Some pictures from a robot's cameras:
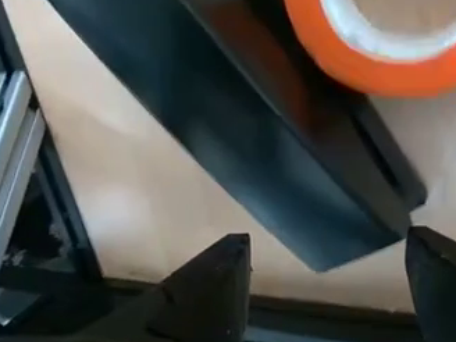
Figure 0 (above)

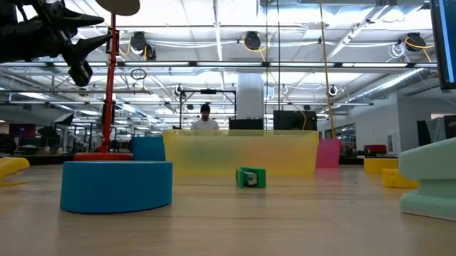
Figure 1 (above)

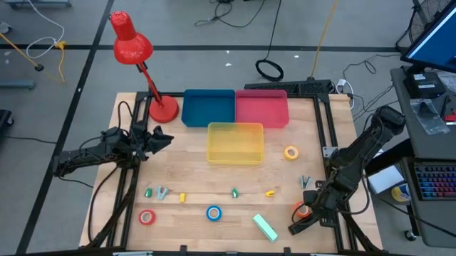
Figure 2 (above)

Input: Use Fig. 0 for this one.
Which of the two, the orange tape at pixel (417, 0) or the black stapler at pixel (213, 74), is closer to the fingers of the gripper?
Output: Measured against the orange tape at pixel (417, 0) and the black stapler at pixel (213, 74), the gripper tips sit closer to the black stapler.
